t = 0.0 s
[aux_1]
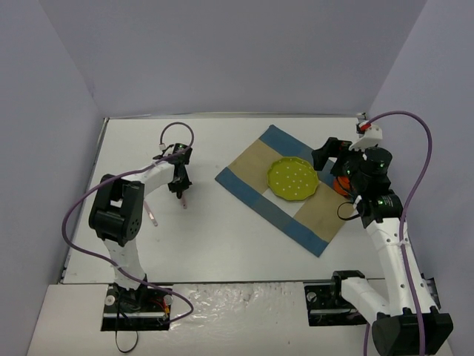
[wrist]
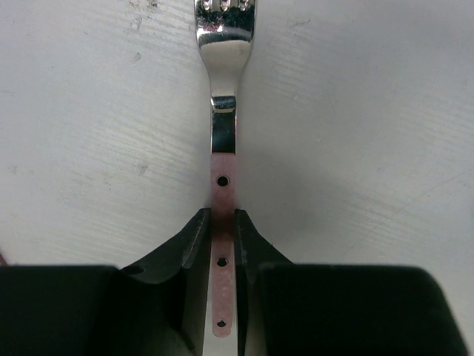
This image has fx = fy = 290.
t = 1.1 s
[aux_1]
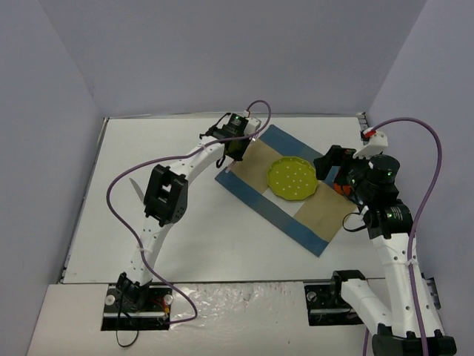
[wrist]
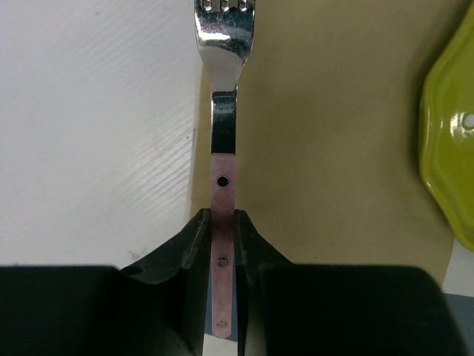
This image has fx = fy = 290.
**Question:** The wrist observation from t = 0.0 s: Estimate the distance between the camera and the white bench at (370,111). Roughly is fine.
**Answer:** 5 inches

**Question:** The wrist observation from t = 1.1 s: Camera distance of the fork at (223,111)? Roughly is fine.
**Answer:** 5 inches

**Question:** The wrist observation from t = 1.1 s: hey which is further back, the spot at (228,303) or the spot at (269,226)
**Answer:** the spot at (269,226)

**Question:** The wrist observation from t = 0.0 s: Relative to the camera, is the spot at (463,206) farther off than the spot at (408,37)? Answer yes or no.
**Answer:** yes

